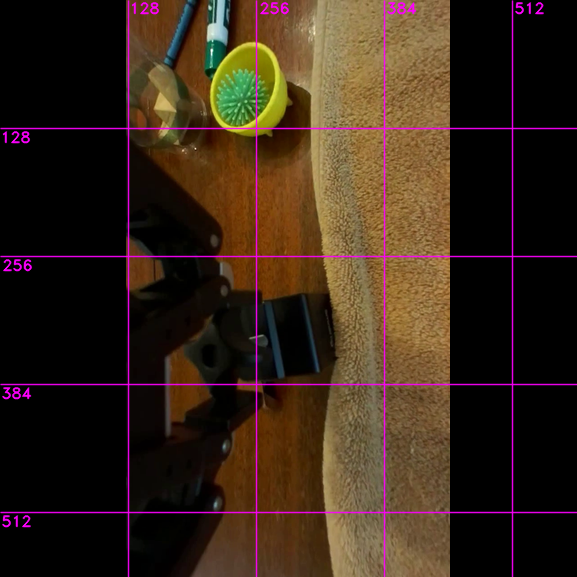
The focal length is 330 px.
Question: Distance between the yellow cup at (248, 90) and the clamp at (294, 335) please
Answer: 17.9 cm or so.

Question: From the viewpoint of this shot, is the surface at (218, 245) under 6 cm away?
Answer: No

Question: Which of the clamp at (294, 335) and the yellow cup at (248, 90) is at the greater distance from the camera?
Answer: I'd go with the yellow cup.

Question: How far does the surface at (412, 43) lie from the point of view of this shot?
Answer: Depth: 20.4 cm.

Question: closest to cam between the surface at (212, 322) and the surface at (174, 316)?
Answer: the surface at (174, 316)

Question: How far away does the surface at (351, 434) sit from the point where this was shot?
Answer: Around 22.5 cm.

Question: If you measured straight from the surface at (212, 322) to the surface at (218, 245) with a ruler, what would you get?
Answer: I'd say 4.2 cm.

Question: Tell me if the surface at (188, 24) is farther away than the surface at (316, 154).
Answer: Yes

